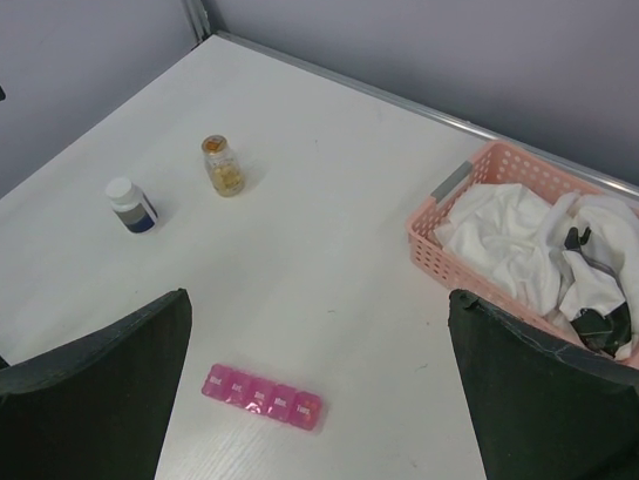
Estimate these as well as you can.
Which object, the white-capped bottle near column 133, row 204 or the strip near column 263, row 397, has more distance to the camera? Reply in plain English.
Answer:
The white-capped bottle is more distant.
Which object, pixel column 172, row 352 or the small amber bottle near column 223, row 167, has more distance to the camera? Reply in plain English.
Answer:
The small amber bottle near column 223, row 167 is more distant.
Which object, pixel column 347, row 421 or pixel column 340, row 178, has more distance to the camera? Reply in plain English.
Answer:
Pixel column 340, row 178 is more distant.
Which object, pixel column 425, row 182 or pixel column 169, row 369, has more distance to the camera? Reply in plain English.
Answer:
Pixel column 425, row 182 is more distant.
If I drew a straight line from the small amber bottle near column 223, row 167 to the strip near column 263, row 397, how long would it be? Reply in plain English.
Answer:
The distance is about 13.4 inches.
